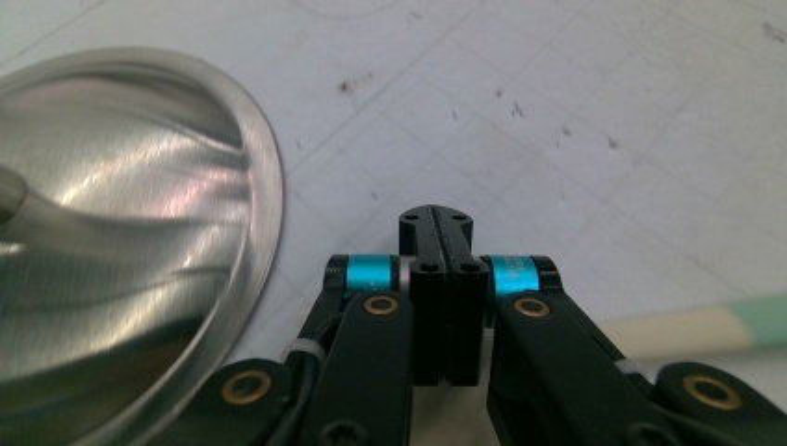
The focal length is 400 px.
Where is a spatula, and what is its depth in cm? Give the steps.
Position in the image: (687, 326)
Edges: (693, 309), (699, 353)
Size in the image = √((699 - 693)² + (353 - 309)²) = 44 px
True size ≈ 1.1 cm
Depth = focal length · true size / size in the image = 400 · 1.1 / 44 = 10.0 cm
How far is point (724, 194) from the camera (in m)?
0.11
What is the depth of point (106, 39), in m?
0.16
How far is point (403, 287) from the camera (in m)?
0.08
